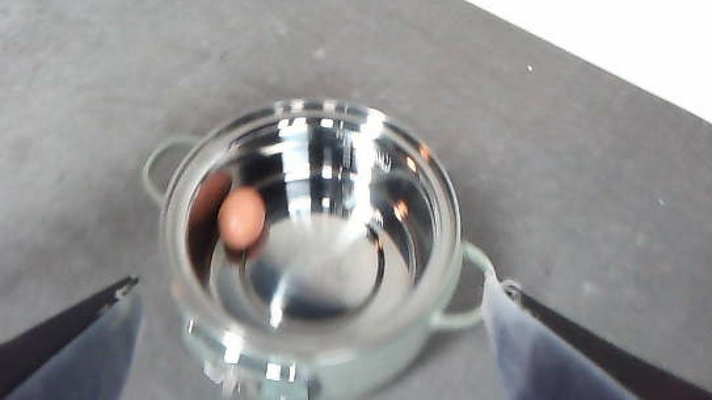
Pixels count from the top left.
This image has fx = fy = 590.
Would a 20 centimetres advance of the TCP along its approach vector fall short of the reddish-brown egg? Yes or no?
yes
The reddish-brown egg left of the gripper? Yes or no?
yes
